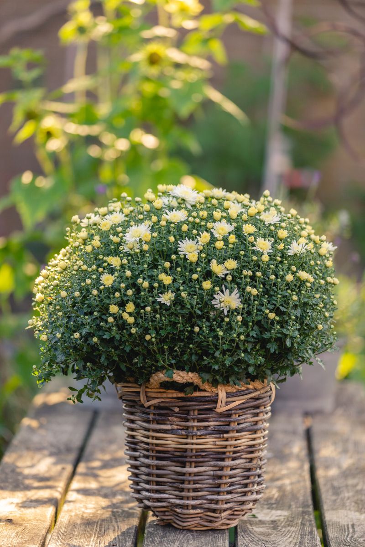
Depth reading at the woven rattan basket @ column 195, row 449?
(A) 1.28 m
(B) 0.67 m
A
Tell me the distance between the woven rattan basket @ column 195, row 449 and the potted plant @ column 188, row 335.
(A) 0.10 m
(B) 0.17 m
B
The woven rattan basket @ column 195, row 449 — how wide is it in reality?
(A) 0.87 m
(B) 0.43 m
(C) 0.21 m
(D) 1.77 m
C
Tell me the width of the potted plant @ column 188, row 335 in the real world.
(A) 0.18 m
(B) 0.26 m
(C) 0.39 m
(D) 0.59 m
C
